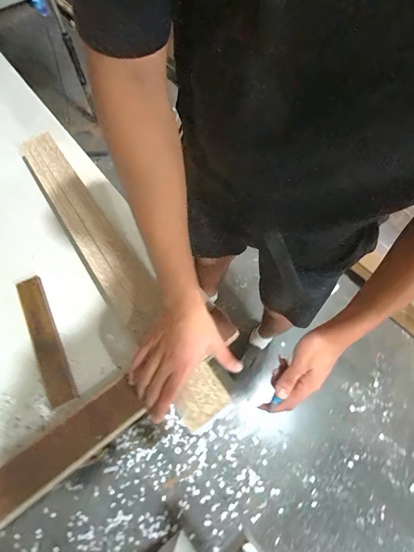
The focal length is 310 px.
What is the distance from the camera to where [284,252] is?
18.84 inches

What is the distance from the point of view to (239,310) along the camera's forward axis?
1.454 meters

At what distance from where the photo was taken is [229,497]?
1.132 metres

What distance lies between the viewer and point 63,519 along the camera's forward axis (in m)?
1.126

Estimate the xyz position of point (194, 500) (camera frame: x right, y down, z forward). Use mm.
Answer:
(-47, 818, 1125)

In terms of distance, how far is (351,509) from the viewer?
110.1 cm

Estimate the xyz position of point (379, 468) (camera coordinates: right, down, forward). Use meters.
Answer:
(0.644, 0.719, 1.150)

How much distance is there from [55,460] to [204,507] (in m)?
0.863

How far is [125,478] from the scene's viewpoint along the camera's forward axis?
3.786ft

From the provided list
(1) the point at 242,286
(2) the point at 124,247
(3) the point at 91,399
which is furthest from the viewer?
(1) the point at 242,286

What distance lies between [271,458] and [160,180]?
1182 millimetres

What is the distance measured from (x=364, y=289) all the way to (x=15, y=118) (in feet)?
3.829

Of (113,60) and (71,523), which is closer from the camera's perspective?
(113,60)

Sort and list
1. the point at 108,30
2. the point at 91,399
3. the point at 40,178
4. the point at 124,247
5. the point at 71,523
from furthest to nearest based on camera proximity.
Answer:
the point at 71,523
the point at 40,178
the point at 124,247
the point at 91,399
the point at 108,30

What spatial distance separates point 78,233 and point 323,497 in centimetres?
121.5

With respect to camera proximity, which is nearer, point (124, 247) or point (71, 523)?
point (124, 247)

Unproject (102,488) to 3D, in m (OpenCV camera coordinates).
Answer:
(-0.383, 0.782, 1.135)

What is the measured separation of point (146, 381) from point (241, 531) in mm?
990

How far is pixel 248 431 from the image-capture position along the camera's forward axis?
4.003 feet

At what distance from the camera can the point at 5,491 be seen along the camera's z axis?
1.539 feet

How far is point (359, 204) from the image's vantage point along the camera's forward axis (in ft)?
1.175

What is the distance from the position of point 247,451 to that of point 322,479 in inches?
11.17
